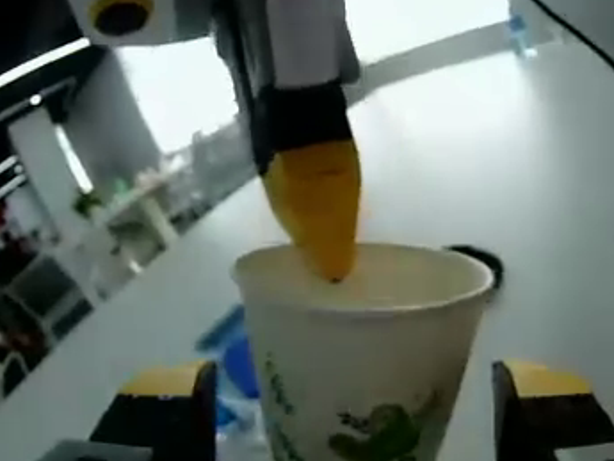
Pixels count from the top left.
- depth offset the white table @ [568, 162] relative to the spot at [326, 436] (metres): 0.377
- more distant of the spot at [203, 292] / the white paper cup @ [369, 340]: spot at [203, 292]
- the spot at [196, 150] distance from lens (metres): 2.628
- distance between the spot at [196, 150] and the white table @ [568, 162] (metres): 2.521
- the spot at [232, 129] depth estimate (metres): 2.776
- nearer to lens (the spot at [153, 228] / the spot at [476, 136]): spot at [476, 136]
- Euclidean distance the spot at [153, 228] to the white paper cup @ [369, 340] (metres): 4.007
